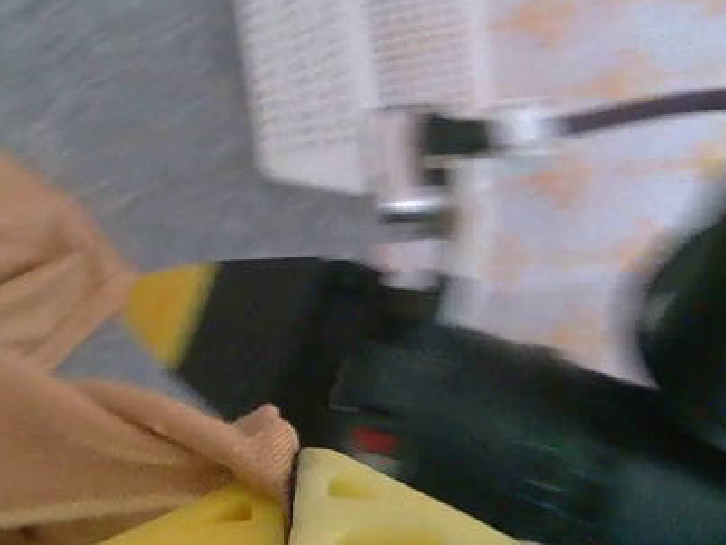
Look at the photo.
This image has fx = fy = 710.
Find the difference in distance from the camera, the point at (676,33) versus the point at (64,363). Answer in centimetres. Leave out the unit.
24.3
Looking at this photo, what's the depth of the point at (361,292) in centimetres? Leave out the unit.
21.1
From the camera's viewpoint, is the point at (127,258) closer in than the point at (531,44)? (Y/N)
Y
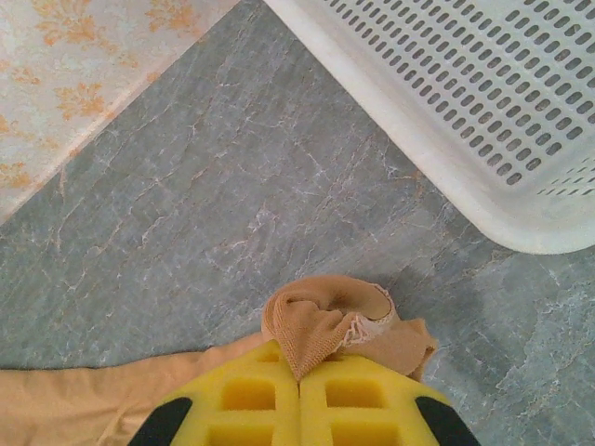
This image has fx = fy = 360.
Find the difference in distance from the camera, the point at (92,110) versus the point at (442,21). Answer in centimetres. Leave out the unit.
12.4
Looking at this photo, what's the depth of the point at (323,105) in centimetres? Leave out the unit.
32.5
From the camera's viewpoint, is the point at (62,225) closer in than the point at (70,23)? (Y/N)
N
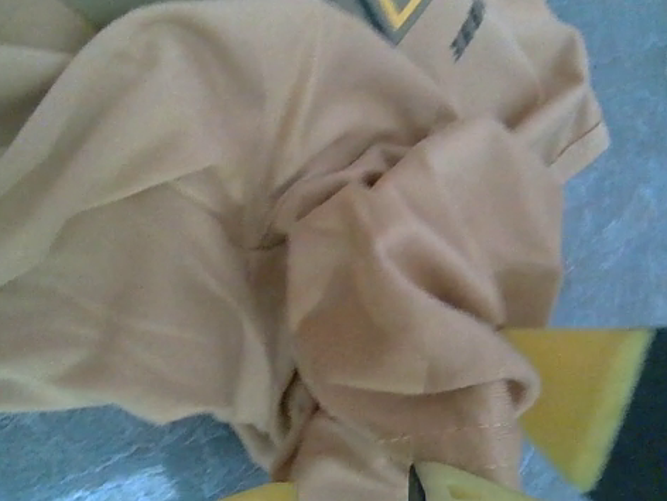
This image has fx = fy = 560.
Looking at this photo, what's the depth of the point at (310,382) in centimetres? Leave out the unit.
11.6
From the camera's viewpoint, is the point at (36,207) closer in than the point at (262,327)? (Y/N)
Y
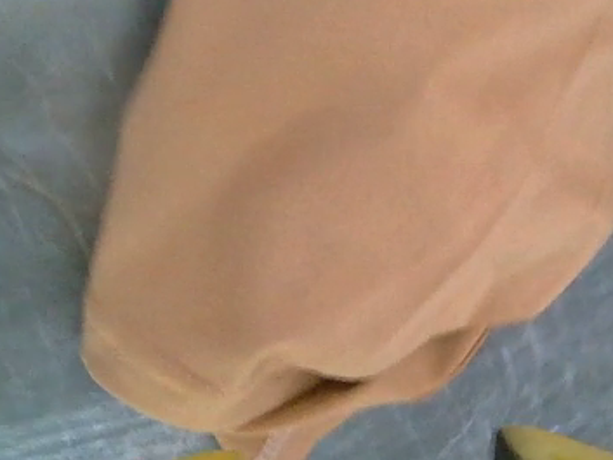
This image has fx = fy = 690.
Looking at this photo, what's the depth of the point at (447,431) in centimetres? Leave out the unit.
23.5
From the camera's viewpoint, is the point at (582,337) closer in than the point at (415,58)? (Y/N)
N
